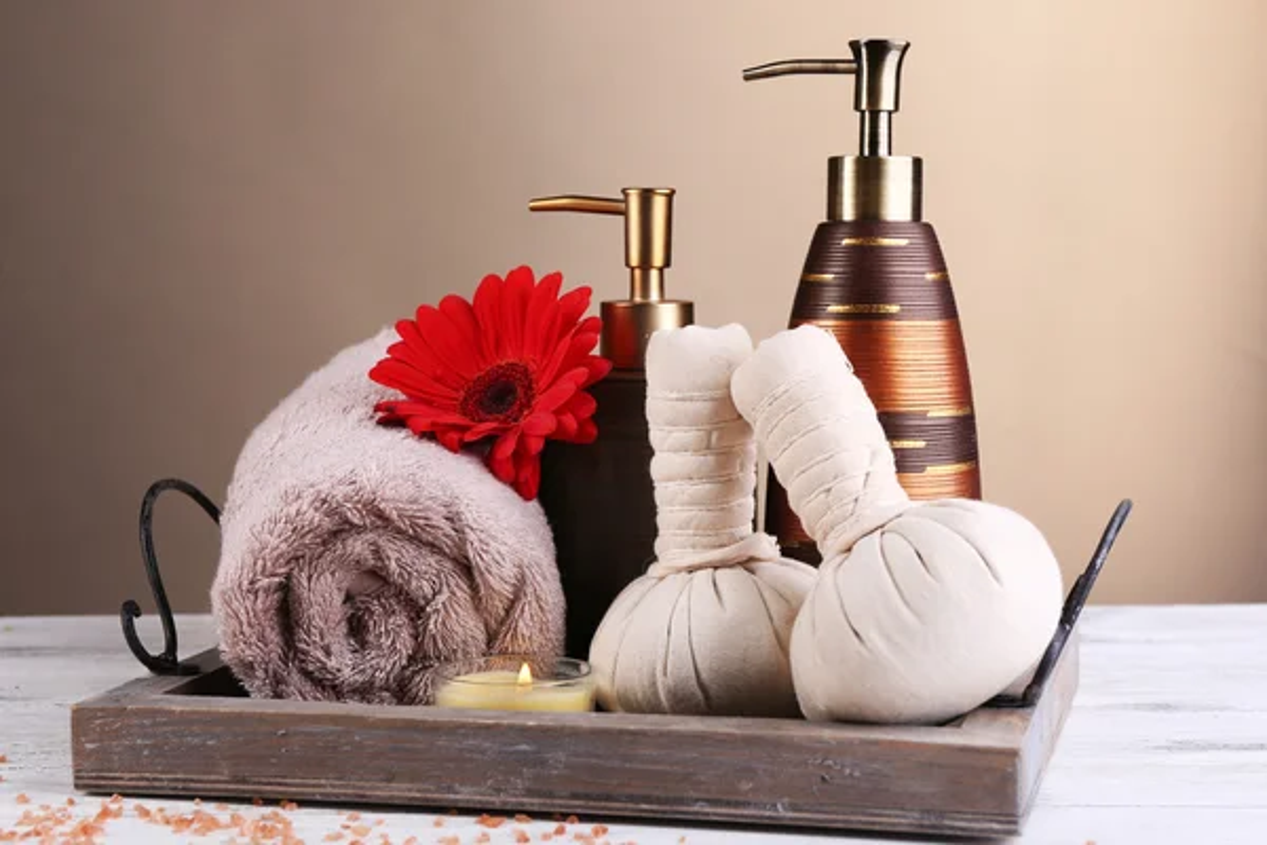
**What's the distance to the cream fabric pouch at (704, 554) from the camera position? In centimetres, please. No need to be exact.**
That's 94 cm.

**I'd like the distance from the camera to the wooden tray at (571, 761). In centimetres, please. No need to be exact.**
Around 88 cm.

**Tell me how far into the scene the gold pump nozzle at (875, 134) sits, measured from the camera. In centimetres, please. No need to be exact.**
Looks like 105 cm.

